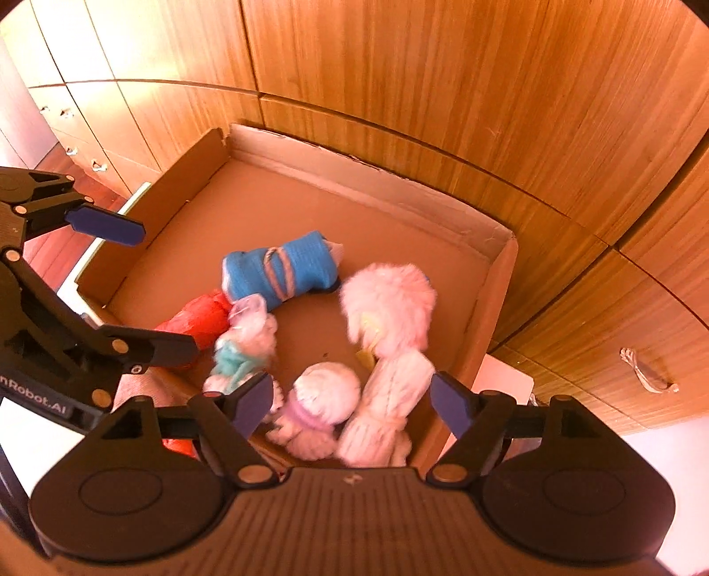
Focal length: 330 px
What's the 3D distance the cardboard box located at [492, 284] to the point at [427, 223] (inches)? Roughly 3.0 inches
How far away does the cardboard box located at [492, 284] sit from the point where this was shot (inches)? Roughly 8.5 inches
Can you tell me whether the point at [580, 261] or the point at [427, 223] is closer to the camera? The point at [580, 261]
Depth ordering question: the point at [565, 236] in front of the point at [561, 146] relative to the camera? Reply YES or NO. NO
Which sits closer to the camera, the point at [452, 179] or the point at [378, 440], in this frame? The point at [378, 440]
